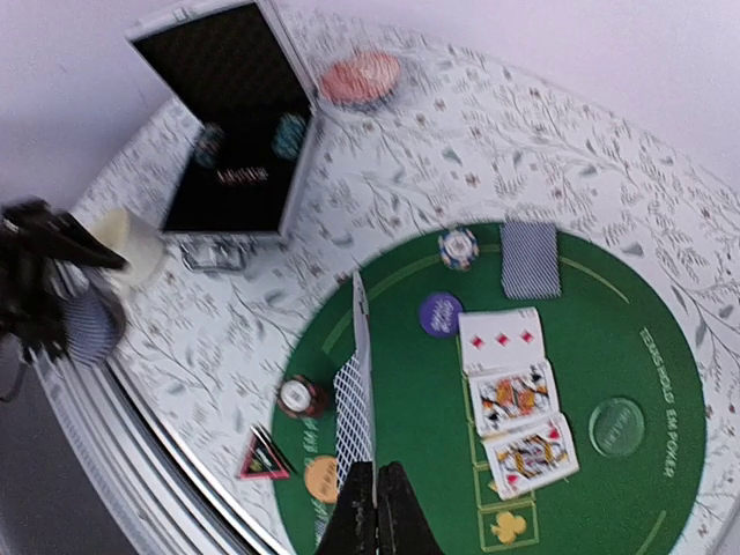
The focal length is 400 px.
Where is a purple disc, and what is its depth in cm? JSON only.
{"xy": [441, 309], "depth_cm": 40.9}
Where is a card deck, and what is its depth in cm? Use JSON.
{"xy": [517, 398], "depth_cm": 35.9}
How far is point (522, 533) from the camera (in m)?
0.308
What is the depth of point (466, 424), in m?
0.363
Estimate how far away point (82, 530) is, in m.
0.379
